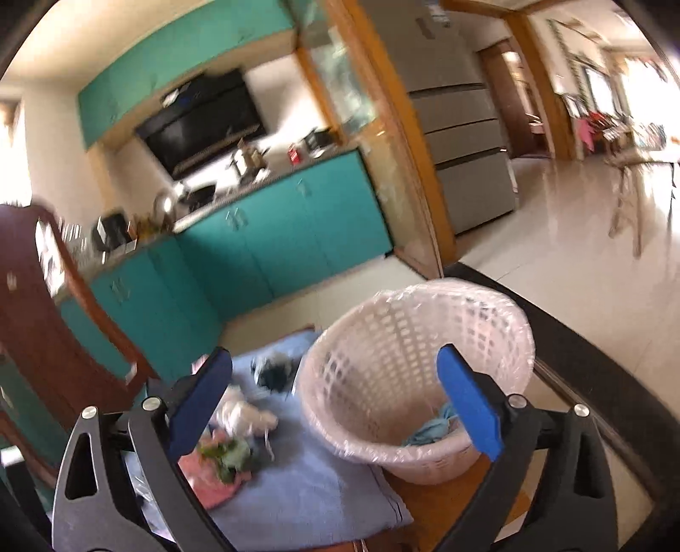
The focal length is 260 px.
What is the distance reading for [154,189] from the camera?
1.662m

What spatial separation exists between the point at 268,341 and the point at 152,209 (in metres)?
1.484

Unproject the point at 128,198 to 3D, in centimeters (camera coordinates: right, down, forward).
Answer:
(-173.6, -64.5, 160.1)

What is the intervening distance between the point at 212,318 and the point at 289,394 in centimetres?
140.9

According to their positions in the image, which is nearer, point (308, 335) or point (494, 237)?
point (308, 335)

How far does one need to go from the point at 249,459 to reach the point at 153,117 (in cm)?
208.0

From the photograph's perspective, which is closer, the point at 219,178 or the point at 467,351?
the point at 467,351

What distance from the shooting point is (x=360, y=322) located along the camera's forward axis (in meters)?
0.397

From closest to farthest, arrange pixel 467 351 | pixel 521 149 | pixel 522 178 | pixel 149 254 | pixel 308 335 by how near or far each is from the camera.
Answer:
pixel 467 351 < pixel 308 335 < pixel 149 254 < pixel 522 178 < pixel 521 149

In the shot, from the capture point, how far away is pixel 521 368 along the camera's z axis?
18.8 cm

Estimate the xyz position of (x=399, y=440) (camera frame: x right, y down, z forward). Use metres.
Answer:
(0.111, 0.291, 0.386)

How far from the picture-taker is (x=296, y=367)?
15.27 inches

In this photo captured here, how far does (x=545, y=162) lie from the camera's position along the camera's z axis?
246.3cm

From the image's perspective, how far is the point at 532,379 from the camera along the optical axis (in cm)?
56.5

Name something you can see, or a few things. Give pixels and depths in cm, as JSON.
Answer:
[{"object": "blue cloth", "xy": [429, 430], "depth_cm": 35.9}, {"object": "basket", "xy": [382, 339], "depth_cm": 41.4}]

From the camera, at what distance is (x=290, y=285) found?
1.673 metres

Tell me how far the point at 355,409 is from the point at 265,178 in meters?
1.386

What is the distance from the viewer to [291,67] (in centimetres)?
159.1
